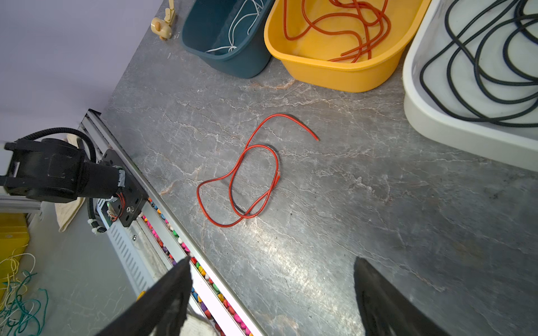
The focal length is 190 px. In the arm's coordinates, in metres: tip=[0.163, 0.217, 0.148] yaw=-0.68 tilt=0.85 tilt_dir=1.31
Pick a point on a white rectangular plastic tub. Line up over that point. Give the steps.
White rectangular plastic tub: at (492, 140)
Going straight down, the gripper lands at: (321, 241)
Gap right in the image ~ 0.133 m
Gap up in the image ~ 0.070 m
Image right, in the arm's axes = (cos(yaw), sin(yaw)) = (cos(-0.68), sin(-0.68)) = (0.778, -0.629)
Image up, in the arm's axes = (-sin(yaw), cos(yaw)) = (0.629, 0.778)
Move = gap right * image right + gap up * image up = 0.133 * (0.778, -0.629) + 0.070 * (0.629, 0.778) = (0.148, -0.029) m
Goal = tip + move = (0.163, 0.217) + (0.148, -0.029) = (0.311, 0.188) m
Length of the move = sqrt(0.148**2 + (-0.029)**2) = 0.151 m
Lined up before moving (within 0.02 m)? 0.151 >= 0.02, so no
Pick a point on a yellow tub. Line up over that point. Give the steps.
Yellow tub: at (320, 71)
Going straight down, the gripper lands at: (321, 241)
Gap right in the image ~ 0.022 m
Gap up in the image ~ 0.168 m
Image right, in the arm's axes = (cos(yaw), sin(yaw)) = (cos(-0.68), sin(-0.68)) = (0.778, -0.629)
Image up, in the arm's axes = (-sin(yaw), cos(yaw)) = (0.629, 0.778)
Move = gap right * image right + gap up * image up = 0.022 * (0.778, -0.629) + 0.168 * (0.629, 0.778) = (0.123, 0.117) m
Goal = tip + move = (0.163, 0.217) + (0.123, 0.117) = (0.286, 0.334) m
Length of the move = sqrt(0.123**2 + 0.117**2) = 0.170 m
Lined up before moving (within 0.02 m)? 0.170 >= 0.02, so no
